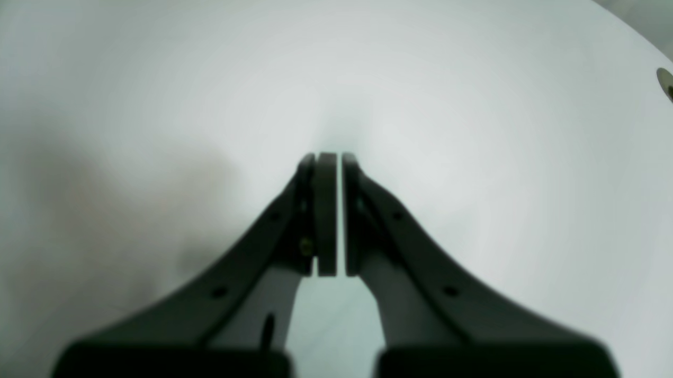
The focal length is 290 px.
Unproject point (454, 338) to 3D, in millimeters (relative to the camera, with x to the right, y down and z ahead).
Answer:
(20, 25, 49)

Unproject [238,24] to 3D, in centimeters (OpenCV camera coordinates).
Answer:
(-9.3, -15.6, 27.4)

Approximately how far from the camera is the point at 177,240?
0.200 m

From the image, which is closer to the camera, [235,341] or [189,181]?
[235,341]

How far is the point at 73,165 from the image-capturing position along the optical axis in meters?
0.203

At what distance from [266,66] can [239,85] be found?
3.2 cm

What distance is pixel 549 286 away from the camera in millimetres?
243

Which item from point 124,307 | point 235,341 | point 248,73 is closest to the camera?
point 235,341

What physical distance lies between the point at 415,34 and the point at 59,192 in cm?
34.5

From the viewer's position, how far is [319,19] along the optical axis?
296mm

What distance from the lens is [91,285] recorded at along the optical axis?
0.182m

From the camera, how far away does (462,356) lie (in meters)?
0.038

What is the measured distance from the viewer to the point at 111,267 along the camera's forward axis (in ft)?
0.614

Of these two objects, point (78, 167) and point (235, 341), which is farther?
point (78, 167)

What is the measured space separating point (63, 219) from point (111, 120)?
78 mm

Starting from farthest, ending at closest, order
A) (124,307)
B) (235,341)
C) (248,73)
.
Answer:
(248,73), (124,307), (235,341)

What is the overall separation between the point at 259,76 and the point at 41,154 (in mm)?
168

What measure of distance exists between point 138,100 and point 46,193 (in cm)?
9.0

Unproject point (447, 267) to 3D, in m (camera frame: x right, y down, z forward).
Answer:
(0.025, 0.018, 0.065)

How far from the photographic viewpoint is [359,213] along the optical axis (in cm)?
9.7

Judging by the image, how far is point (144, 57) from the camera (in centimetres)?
24.2

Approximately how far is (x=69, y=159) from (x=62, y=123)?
3.0 centimetres

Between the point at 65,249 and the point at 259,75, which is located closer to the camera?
the point at 65,249
